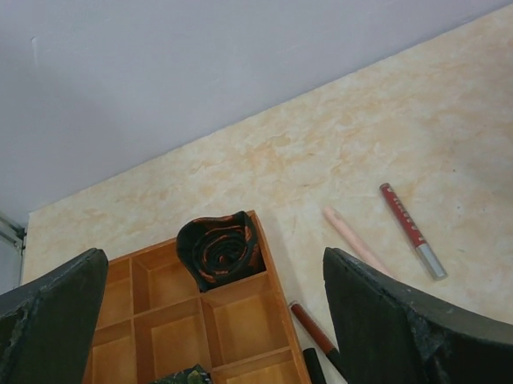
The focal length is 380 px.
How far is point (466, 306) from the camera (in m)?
0.38
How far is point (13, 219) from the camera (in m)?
0.69
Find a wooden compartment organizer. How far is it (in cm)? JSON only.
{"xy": [169, 327], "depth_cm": 46.3}
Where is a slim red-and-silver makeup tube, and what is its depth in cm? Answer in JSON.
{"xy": [434, 267], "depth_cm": 39.8}
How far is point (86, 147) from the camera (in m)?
0.61
